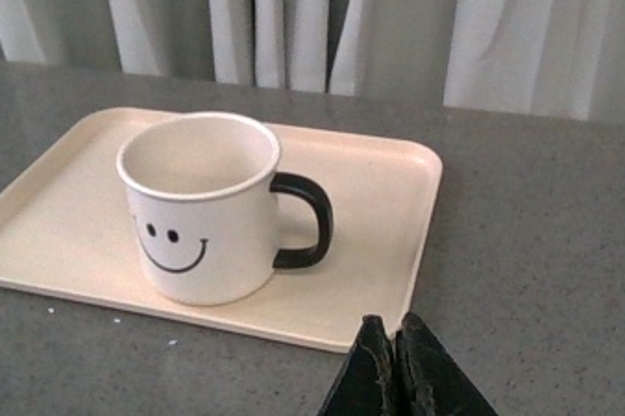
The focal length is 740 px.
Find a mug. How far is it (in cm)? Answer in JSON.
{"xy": [195, 213], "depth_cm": 39.8}
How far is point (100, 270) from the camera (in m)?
0.480
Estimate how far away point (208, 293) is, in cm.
43.6
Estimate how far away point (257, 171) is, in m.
0.454
